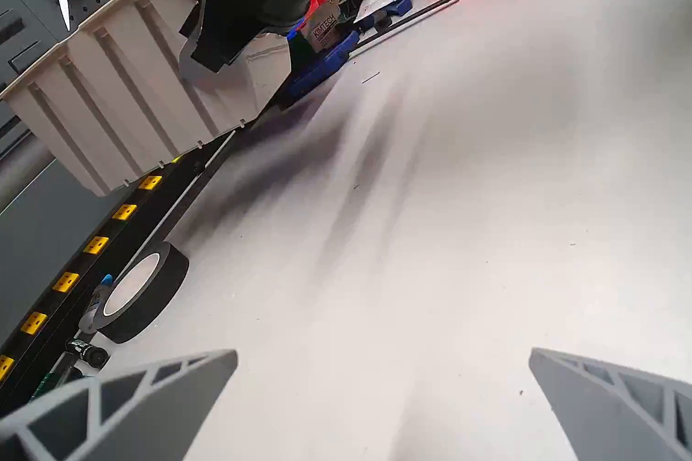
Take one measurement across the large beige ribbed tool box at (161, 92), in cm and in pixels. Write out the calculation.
Actual size ≈ 12.6 cm
Endpoints: (94, 13), (204, 143)
Size in pixels = √((204 − 94)² + (143 − 13)²) = 170 px
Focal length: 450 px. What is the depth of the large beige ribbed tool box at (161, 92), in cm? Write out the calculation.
Distance = focal length × actual size / size in pixels = 450 × 12.6 / 170 = 33.4 cm
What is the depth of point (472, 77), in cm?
37.3
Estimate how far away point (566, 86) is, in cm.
28.3
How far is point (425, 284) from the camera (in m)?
0.229
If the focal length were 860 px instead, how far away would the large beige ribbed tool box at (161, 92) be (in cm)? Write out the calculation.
Distance = focal length × actual size / size in pixels = 860 × 12.6 / 170 = 63.7 cm
